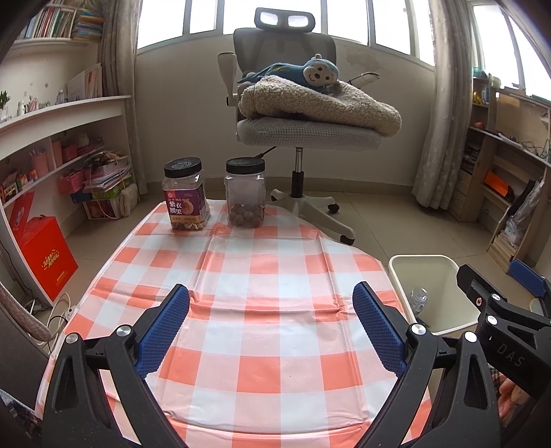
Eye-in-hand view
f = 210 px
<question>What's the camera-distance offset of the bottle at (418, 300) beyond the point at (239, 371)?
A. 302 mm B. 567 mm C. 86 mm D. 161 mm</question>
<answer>D</answer>
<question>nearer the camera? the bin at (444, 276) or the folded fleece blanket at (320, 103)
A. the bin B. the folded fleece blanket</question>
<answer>A</answer>
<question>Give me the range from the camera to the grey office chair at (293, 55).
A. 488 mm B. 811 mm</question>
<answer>B</answer>
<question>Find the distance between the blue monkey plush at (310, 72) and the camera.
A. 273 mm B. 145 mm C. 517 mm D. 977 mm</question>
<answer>C</answer>
